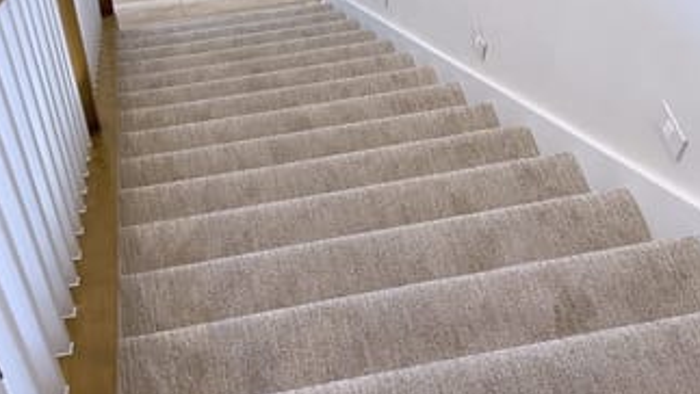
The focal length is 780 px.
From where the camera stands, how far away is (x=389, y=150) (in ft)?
7.42

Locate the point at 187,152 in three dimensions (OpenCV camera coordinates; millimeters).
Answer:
(-509, -139, 2405)

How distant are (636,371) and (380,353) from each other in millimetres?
415

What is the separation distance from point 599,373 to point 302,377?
0.48 metres

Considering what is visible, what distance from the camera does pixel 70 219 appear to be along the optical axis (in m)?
1.60

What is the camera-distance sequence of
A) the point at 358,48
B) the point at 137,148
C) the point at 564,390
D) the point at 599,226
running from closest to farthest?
the point at 564,390 < the point at 599,226 < the point at 137,148 < the point at 358,48

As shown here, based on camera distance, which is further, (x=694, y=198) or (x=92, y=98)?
(x=92, y=98)

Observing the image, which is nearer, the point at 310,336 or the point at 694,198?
the point at 310,336

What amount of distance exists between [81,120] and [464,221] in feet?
3.49

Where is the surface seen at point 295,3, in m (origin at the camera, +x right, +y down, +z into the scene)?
(-0.35, -1.26, 4.99)

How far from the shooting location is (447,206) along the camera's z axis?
6.43 feet

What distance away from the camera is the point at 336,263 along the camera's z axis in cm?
164

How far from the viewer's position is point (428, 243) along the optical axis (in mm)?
1698

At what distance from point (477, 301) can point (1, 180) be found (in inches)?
33.6

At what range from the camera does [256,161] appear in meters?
2.39

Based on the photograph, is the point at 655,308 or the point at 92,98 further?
the point at 92,98

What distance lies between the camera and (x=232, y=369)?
1327 mm

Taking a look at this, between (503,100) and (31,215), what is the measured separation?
67.0 inches

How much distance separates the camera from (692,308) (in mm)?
1543

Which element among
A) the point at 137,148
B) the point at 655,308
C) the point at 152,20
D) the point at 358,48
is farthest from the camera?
the point at 152,20

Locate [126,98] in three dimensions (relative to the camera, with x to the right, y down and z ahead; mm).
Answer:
(-928, -410, 3178)

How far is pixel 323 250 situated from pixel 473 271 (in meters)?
0.32

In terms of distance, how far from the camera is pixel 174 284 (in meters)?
1.56
